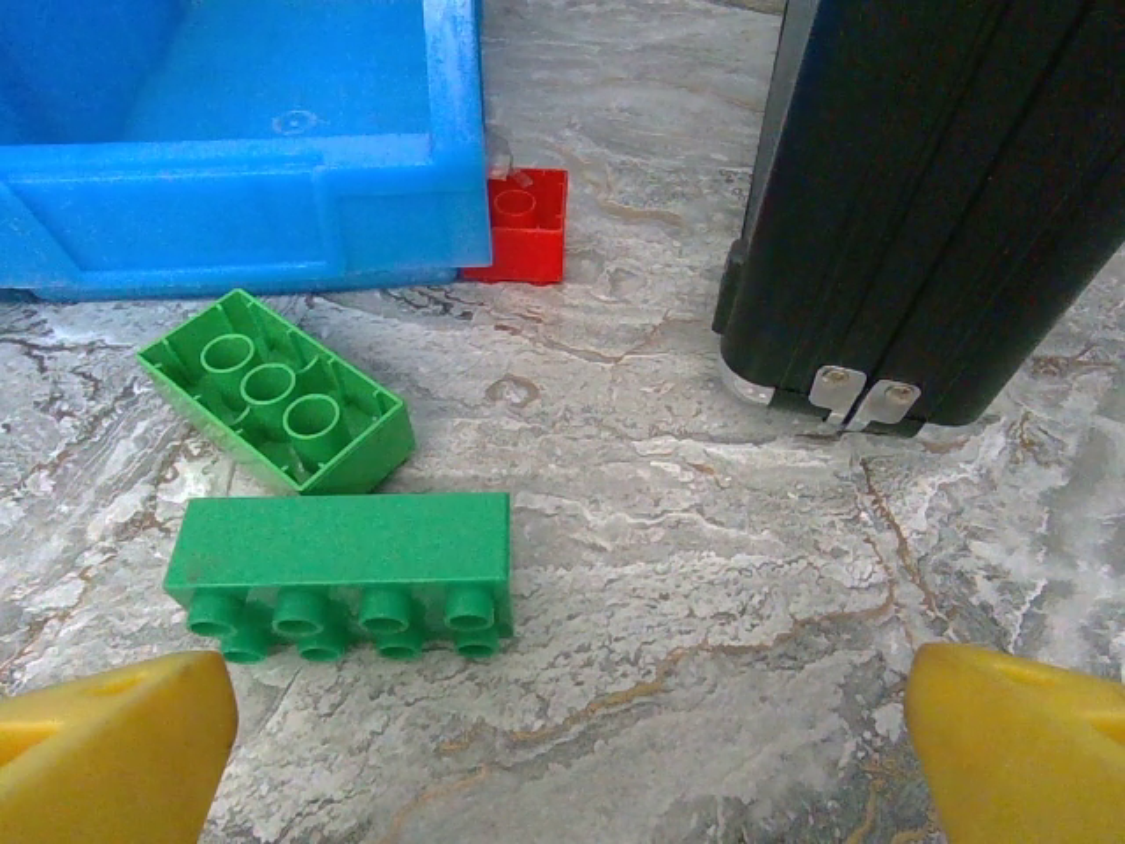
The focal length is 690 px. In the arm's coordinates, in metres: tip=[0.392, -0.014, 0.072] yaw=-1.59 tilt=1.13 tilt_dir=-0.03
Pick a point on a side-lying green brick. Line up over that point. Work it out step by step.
Side-lying green brick: pixel (338, 563)
Spot straight below the gripper: (567, 775)
Error right in the image ≈ -0.043 m
Error up in the image ≈ 0.028 m
Image right, in the arm's axes = (cos(yaw), sin(yaw)) = (cos(-1.59), sin(-1.59)) = (-0.019, -1.000)
Image up, in the arm's axes = (-sin(yaw), cos(yaw)) = (1.000, -0.019)
Move = error right · image right + error up · image up = -0.043 · (-0.019, -1.000) + 0.028 · (1.000, -0.019) = (0.029, 0.042) m
Target = tip + move = (0.392, -0.014) + (0.029, 0.042) = (0.421, 0.028) m
Length of the move = √(0.029² + 0.042²) = 0.051 m
Lined up already (within 0.02 m)? 0.051 ≥ 0.02, so no
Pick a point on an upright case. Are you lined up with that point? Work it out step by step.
Upright case: pixel (932, 194)
Spot straight below the gripper: (567, 775)
Error right in the image ≈ 0.063 m
Error up in the image ≈ 0.073 m
Image right, in the arm's axes = (cos(yaw), sin(yaw)) = (cos(-1.59), sin(-1.59)) = (-0.019, -1.000)
Image up, in the arm's axes = (-sin(yaw), cos(yaw)) = (1.000, -0.019)
Move = error right · image right + error up · image up = 0.063 · (-0.019, -1.000) + 0.073 · (1.000, -0.019) = (0.072, -0.064) m
Target = tip + move = (0.392, -0.014) + (0.072, -0.064) = (0.464, -0.078) m
Length of the move = √(0.072² + (-0.064)²) = 0.096 m
Lined up (within 0.02 m)? 0.096 ≥ 0.02, so no
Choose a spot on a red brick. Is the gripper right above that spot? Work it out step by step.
Red brick: pixel (515, 225)
Spot straight below the gripper: (567, 775)
Error right in the image ≈ -0.015 m
Error up in the image ≈ 0.144 m
Image right, in the arm's axes = (cos(yaw), sin(yaw)) = (cos(-1.59), sin(-1.59)) = (-0.019, -1.000)
Image up, in the arm's axes = (-sin(yaw), cos(yaw)) = (1.000, -0.019)
Move = error right · image right + error up · image up = -0.015 · (-0.019, -1.000) + 0.144 · (1.000, -0.019) = (0.144, 0.012) m
Target = tip + move = (0.392, -0.014) + (0.144, 0.012) = (0.536, -0.002) m
Length of the move = √(0.144² + 0.012²) = 0.144 m
Lined up (within 0.02 m)? 0.144 ≥ 0.02, so no
